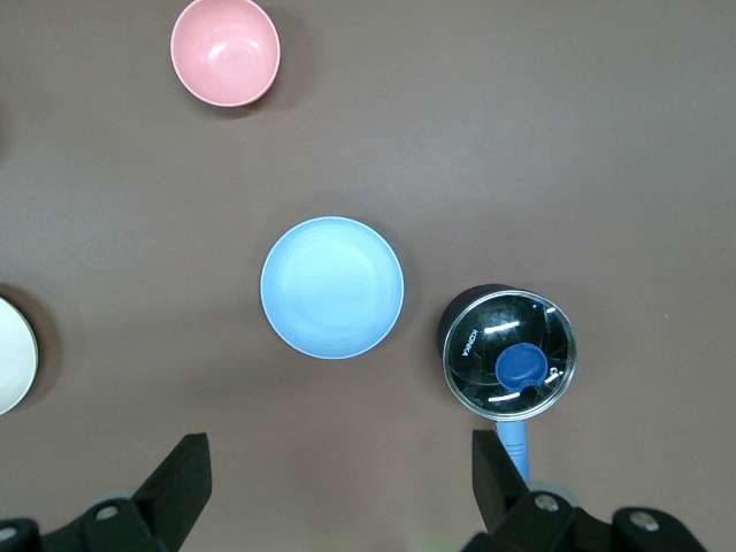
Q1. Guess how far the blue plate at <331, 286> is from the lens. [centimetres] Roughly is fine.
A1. 64 cm

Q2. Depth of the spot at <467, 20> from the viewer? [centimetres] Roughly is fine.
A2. 60 cm

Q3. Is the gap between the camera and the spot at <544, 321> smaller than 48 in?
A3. Yes

